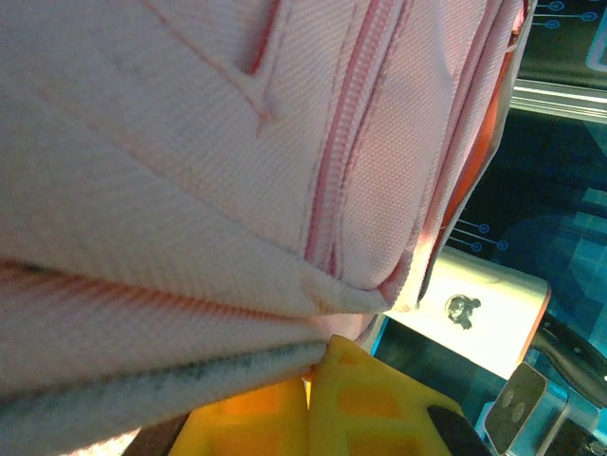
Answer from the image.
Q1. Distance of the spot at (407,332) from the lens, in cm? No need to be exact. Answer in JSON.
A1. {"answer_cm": 72}

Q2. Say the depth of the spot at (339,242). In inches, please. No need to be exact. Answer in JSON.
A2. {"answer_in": 4}

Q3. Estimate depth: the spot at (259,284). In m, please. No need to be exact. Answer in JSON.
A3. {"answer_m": 0.06}

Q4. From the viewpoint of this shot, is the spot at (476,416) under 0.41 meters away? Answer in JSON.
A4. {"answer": false}

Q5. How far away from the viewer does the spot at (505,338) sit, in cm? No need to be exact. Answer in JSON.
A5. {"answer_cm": 46}

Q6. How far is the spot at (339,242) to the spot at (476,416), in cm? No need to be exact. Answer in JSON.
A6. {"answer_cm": 71}

